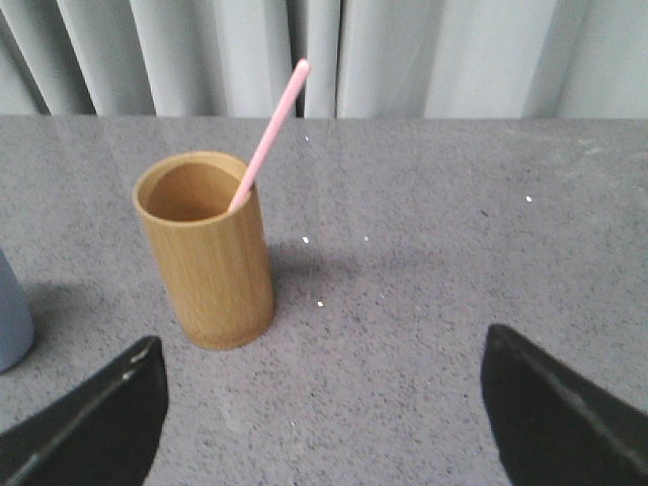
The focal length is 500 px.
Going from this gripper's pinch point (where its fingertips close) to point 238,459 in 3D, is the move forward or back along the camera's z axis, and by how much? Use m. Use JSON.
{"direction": "forward", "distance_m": 0.207}

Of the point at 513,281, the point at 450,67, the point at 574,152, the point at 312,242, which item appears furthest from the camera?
the point at 450,67

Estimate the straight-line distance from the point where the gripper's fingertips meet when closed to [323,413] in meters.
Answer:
0.246

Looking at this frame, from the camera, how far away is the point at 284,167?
1.871 feet

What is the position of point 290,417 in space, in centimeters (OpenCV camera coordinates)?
(-2.1, 12.8, 34.3)

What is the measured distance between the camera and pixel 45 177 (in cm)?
56.8

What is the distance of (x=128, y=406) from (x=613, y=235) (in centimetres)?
48.8

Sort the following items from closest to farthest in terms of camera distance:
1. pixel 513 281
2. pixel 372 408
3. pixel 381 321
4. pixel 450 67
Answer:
1. pixel 372 408
2. pixel 381 321
3. pixel 513 281
4. pixel 450 67

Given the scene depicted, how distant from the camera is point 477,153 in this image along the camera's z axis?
0.580 metres

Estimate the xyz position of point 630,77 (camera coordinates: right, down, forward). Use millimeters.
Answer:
(383, -190, 622)

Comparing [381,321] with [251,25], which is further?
[251,25]

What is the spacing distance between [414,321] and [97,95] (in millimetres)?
521

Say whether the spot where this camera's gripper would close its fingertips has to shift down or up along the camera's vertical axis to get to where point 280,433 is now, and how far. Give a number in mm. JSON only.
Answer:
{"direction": "down", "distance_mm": 103}

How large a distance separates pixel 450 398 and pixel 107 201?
39.4 centimetres

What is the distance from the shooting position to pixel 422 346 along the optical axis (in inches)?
15.09

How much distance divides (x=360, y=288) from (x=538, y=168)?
0.267 m

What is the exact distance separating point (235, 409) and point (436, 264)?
0.701 feet

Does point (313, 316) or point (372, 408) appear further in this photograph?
point (313, 316)

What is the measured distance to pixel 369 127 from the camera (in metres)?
0.631

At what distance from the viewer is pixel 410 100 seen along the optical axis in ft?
2.175

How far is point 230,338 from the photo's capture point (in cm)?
37.5

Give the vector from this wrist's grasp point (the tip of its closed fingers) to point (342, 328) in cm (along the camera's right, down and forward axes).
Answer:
(1.5, 4.6, 28.1)

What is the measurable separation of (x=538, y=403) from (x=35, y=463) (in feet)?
0.264

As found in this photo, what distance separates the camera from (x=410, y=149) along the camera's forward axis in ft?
1.933

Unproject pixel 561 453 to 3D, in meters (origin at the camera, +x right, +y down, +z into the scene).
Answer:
(0.040, 0.037, 0.083)

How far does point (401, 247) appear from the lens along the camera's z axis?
466 millimetres

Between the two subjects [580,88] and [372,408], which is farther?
[580,88]
